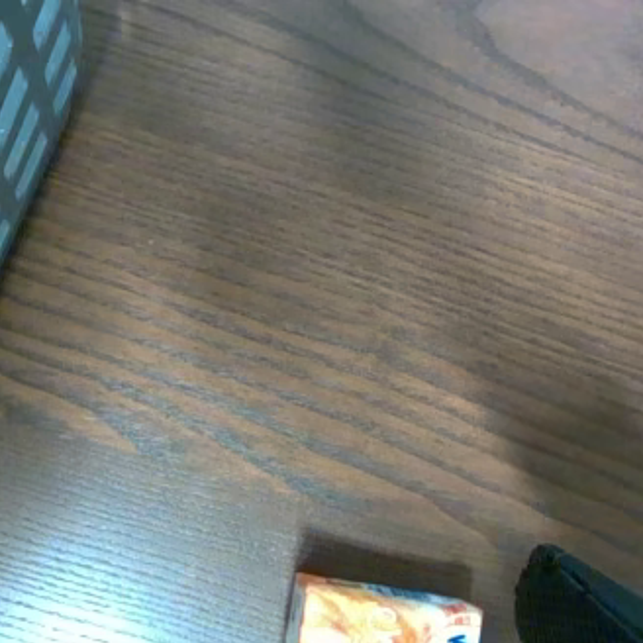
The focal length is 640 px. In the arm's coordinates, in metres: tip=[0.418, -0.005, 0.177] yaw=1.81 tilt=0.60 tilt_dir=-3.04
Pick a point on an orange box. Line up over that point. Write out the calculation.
Orange box: at (379, 640)
Where the gripper would land: (208, 490)
Offset right in the picture ≈ 0.066 m
Offset up in the picture ≈ -0.055 m
Picture right, in the arm's axes = (cos(yaw), sin(yaw)) = (cos(1.81), sin(1.81)) = (-0.237, 0.972)
Picture up, in the arm's axes = (-sin(yaw), cos(yaw)) = (-0.972, -0.237)
Move = offset right * picture right + offset up * picture up = 0.066 * (-0.237, 0.972) + (-0.055) * (-0.972, -0.237) = (0.038, 0.077) m
Target = tip + move = (0.418, -0.005) + (0.038, 0.077) = (0.456, 0.072) m
Distance to move = sqrt(0.038^2 + 0.077^2) = 0.086 m
Lined up to begin with (within 0.02 m)? 0.086 >= 0.02, so no
